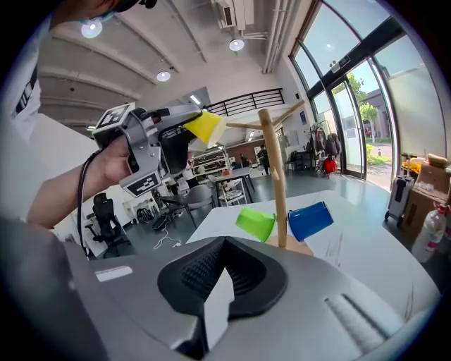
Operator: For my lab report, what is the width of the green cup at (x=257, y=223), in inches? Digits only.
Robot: 2.1
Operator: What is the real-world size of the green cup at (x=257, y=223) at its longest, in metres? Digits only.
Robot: 0.076
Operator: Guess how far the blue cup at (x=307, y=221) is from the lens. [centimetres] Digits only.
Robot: 16.8
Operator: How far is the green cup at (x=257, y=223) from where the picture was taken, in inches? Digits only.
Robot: 8.3
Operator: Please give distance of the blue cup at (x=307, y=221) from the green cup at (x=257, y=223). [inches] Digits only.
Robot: 4.0
